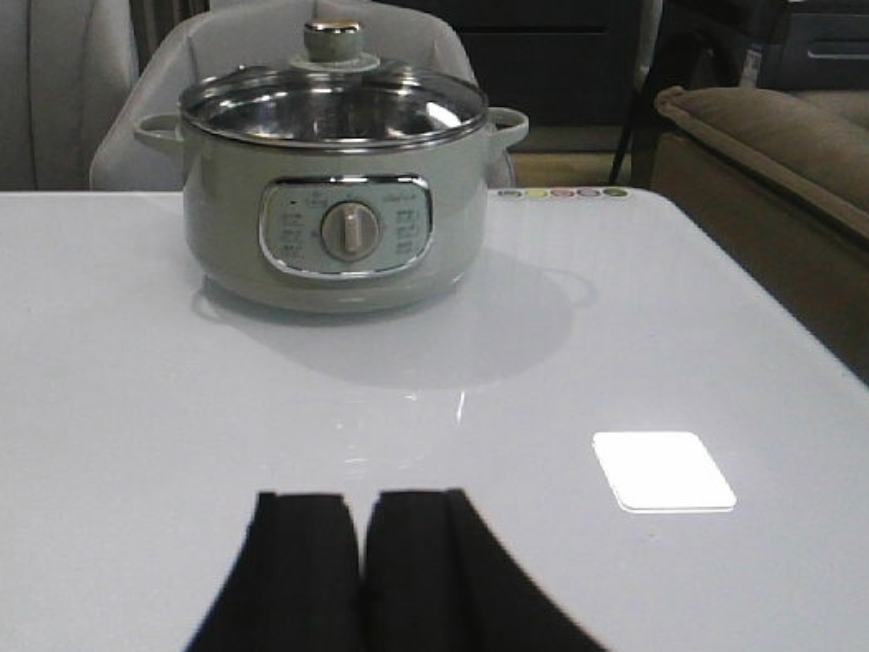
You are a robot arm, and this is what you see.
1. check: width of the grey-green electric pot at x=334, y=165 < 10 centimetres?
no
